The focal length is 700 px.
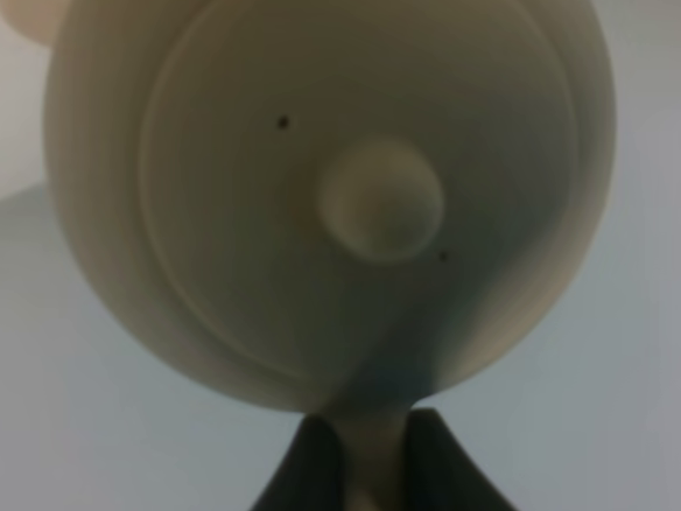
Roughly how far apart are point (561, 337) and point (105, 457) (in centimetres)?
32.8

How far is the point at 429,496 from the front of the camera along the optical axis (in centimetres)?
8.9

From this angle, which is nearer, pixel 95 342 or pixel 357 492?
pixel 357 492

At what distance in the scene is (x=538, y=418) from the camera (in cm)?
44.9

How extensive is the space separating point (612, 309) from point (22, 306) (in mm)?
405

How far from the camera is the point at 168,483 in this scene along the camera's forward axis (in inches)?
19.82

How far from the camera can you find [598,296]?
0.429 m

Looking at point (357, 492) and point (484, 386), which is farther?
point (484, 386)

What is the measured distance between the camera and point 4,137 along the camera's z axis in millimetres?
350

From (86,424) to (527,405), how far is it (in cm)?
30.9

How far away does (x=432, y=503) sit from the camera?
88 mm

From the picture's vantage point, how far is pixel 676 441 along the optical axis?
1.441ft

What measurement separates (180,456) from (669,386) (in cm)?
32.9

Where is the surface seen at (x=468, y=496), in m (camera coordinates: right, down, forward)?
(0.016, 0.030, 0.087)

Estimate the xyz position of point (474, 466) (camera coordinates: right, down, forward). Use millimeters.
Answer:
(18, 29, 95)

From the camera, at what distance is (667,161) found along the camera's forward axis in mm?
399

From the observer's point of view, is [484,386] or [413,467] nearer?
[413,467]
